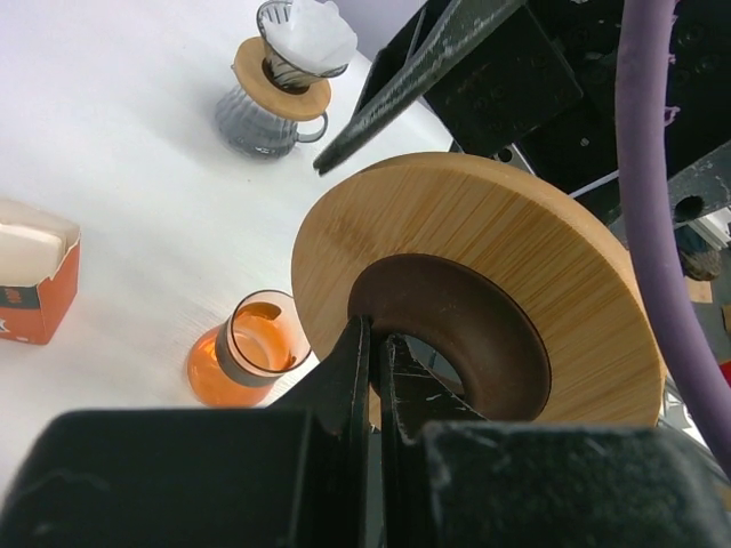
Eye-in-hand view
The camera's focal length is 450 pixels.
Along the viewing direction, how far away is the spot at pixel x=577, y=309 in centimetres? Just the number.
Answer: 10.3
Camera-to-spot at pixel x=264, y=79 range in centimetres? Just the number.
Answer: 50.9
What's the range from the camera to the spot at pixel x=680, y=376 in centimetres? Just the number.
Answer: 7.1
checking depth order, the spot at pixel x=26, y=298 or the spot at pixel x=350, y=30 nearer the camera?
Answer: spot at pixel x=26, y=298
Please tell me the depth of the spot at pixel x=529, y=397 as seen from the camera. In centimetres, please. Just the number.
Answer: 11.8
distance camera the spot at pixel x=683, y=378
In centimetres, please. Just the number.
Answer: 7.0
